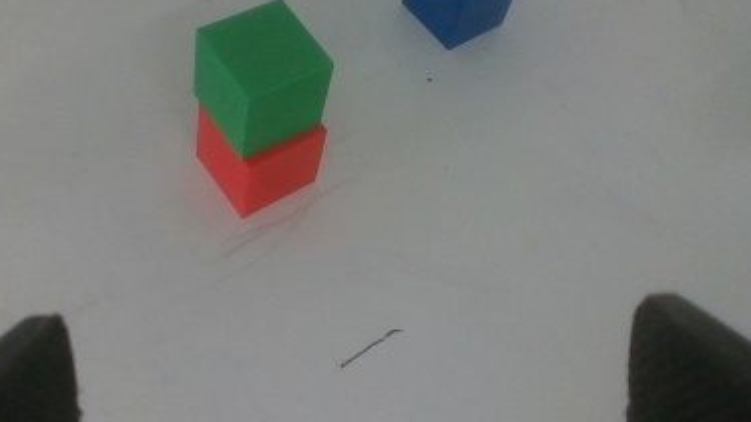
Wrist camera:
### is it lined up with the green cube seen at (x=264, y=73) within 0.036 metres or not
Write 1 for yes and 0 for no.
0

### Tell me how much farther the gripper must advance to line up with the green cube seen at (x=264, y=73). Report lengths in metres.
0.321

